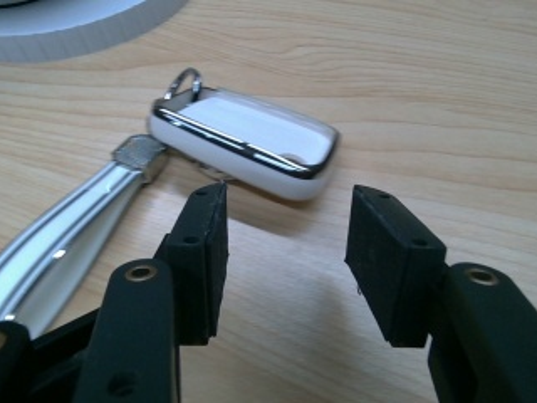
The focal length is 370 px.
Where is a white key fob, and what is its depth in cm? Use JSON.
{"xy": [264, 143], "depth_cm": 12.6}
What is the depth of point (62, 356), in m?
0.064
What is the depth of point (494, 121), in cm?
16.1
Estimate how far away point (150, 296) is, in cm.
6.2
